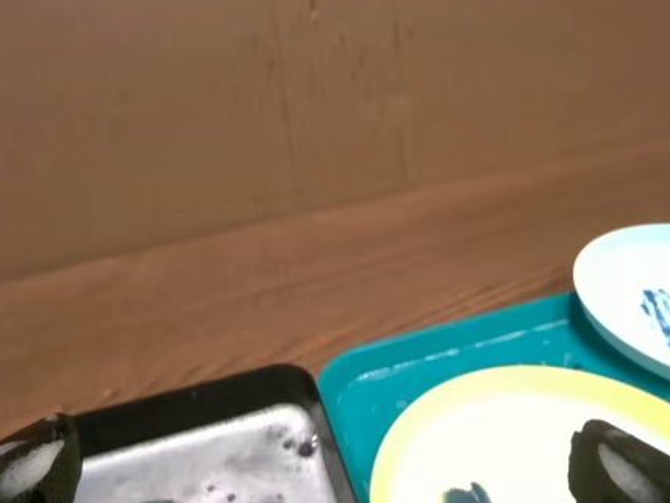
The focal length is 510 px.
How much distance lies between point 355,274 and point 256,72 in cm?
25.4

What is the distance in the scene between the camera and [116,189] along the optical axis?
56.8 centimetres

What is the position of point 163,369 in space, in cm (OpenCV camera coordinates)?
(-13.5, 9.3, 39.4)

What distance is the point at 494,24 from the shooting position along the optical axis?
0.621 m

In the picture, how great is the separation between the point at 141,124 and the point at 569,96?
0.553 meters

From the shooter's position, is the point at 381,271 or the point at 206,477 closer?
the point at 206,477

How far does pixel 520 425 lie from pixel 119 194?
18.77 inches

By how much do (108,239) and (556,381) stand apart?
1.625 ft

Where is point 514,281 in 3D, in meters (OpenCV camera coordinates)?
(0.159, 0.027, 0.452)

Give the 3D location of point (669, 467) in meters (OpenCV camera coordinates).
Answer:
(0.049, 0.032, 0.073)

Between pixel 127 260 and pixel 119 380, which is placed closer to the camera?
pixel 119 380

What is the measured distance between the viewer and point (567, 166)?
2.263 feet

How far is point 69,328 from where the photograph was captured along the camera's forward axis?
1.510ft

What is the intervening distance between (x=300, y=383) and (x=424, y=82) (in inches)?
17.44

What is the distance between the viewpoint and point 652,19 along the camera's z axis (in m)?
0.683

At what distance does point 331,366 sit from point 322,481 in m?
0.087

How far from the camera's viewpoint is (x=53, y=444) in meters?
0.084

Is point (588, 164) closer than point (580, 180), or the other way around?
point (580, 180)

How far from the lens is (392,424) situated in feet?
0.942

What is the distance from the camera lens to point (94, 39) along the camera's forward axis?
50.4 centimetres

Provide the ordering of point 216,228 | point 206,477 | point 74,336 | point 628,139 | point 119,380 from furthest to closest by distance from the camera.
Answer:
1. point 628,139
2. point 216,228
3. point 74,336
4. point 119,380
5. point 206,477

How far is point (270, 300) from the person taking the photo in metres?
0.468

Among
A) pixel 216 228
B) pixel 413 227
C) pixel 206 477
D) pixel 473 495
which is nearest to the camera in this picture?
pixel 473 495
